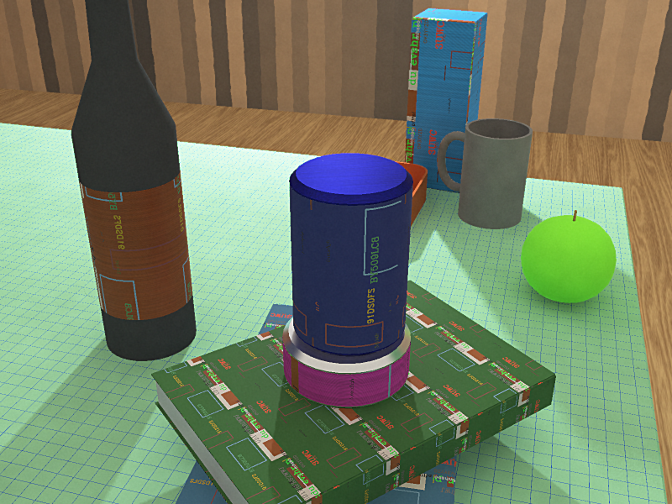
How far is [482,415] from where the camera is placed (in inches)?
18.61

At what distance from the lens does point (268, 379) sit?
50.1 cm

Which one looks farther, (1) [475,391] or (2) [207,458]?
(1) [475,391]

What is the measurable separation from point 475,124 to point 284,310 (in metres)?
0.349

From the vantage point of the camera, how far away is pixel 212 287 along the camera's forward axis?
71.4 cm

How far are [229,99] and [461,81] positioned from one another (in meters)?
2.584

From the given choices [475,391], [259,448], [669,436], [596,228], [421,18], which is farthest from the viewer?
[669,436]

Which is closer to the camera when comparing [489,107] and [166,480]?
[166,480]

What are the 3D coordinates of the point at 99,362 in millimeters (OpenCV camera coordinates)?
(-193, 90, 607)

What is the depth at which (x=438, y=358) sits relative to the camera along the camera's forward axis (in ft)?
1.713

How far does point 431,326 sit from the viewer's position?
0.558 metres

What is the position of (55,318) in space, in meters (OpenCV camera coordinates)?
(-0.251, 0.060, 0.665)

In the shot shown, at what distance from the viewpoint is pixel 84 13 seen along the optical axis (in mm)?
3305

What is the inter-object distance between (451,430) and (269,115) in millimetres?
2873

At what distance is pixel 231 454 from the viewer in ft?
1.435

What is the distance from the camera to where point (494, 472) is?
499 millimetres

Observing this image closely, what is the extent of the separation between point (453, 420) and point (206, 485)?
157mm

